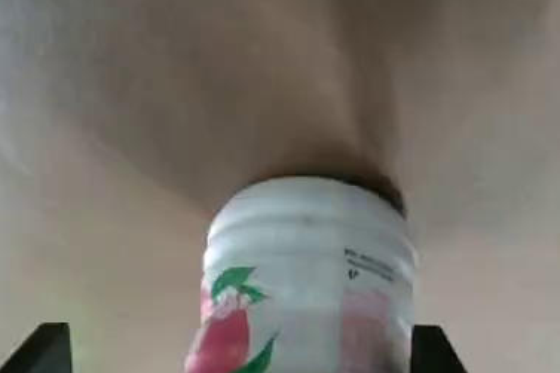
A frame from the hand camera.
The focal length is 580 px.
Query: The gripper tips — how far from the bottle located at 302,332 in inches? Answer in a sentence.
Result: The bottle located at 302,332 lies roughly 1 inch from the fingertips.
